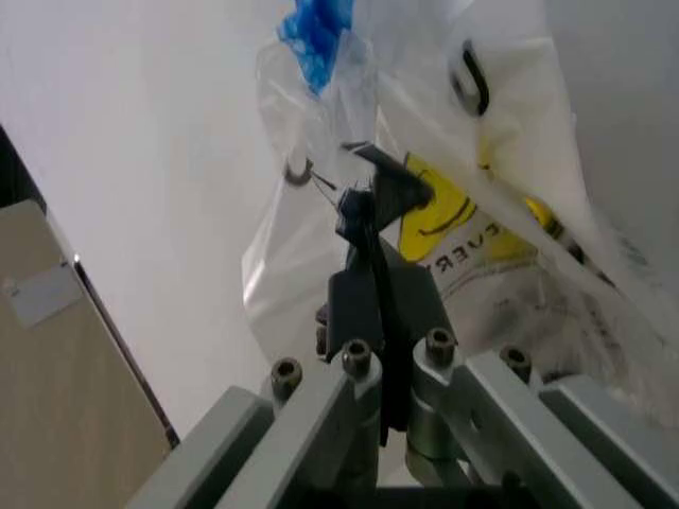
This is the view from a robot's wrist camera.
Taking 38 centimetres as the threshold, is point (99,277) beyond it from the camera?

yes

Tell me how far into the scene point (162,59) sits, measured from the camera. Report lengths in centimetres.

49.4 centimetres

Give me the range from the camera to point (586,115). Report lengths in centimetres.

26.3 centimetres

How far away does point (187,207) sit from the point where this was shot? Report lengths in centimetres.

55.5 centimetres

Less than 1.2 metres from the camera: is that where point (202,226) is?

yes

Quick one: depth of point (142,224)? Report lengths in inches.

25.1 inches

